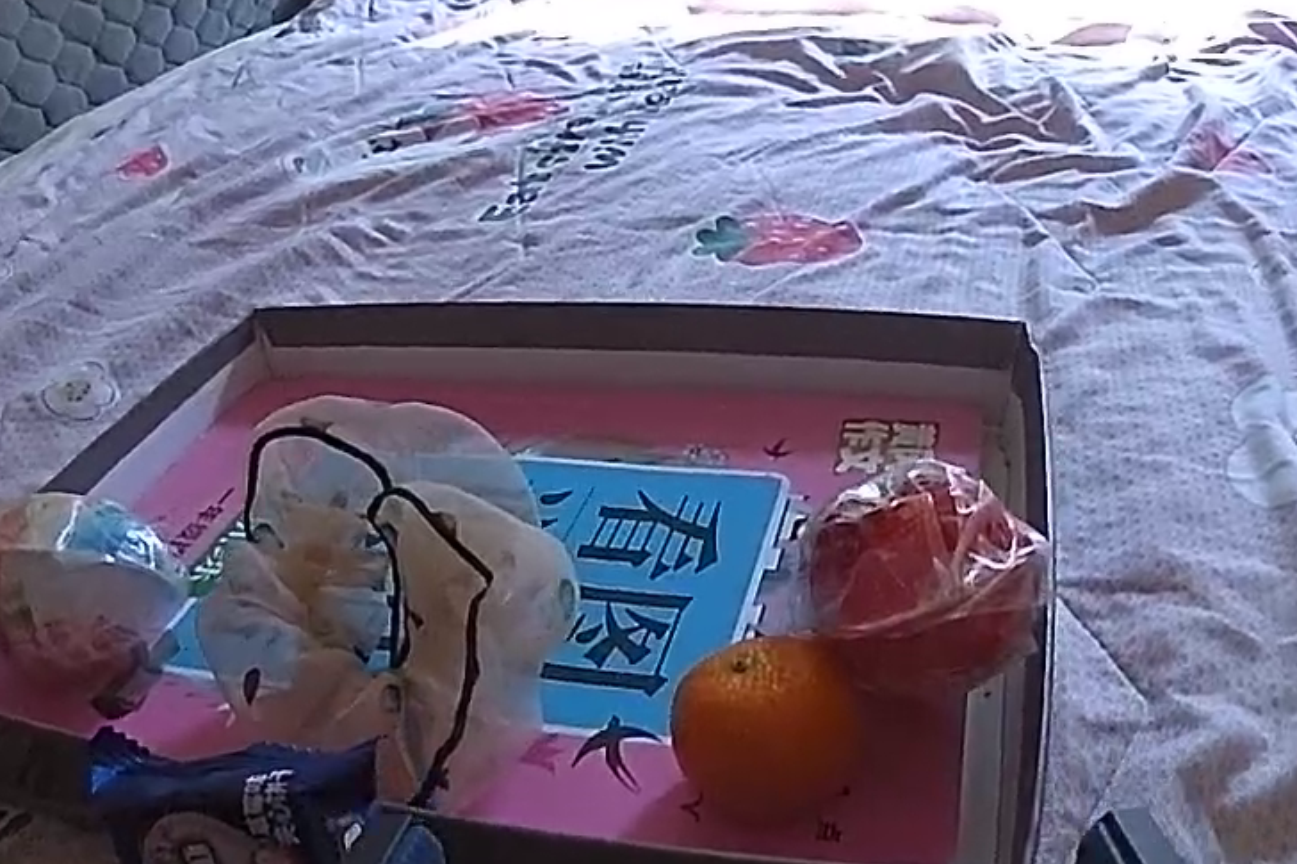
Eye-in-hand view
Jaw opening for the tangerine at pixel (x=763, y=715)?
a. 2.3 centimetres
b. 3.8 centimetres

b.

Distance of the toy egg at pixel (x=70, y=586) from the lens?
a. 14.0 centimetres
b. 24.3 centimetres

b.

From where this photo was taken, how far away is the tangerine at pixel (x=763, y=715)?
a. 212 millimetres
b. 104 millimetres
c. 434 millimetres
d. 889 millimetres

a.

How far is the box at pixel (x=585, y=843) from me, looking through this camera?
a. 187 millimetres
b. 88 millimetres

a.

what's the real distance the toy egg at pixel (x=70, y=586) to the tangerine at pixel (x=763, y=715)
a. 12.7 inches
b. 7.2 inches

b.

